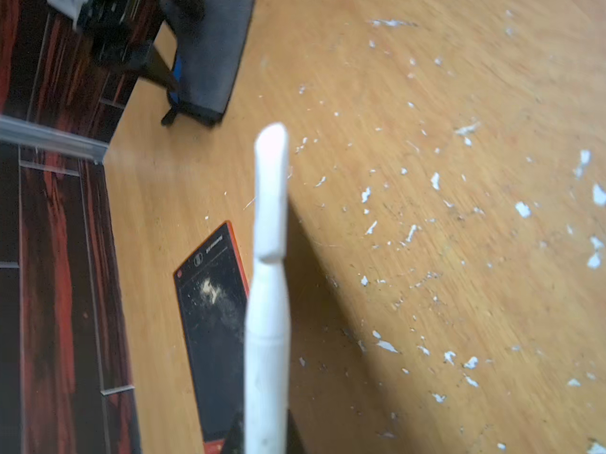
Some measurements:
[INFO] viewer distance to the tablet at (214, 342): 34.3 cm
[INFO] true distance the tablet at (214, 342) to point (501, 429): 25.8 cm
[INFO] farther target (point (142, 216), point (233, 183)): Point (142, 216)
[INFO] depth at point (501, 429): 19.0 cm
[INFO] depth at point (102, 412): 47.1 cm
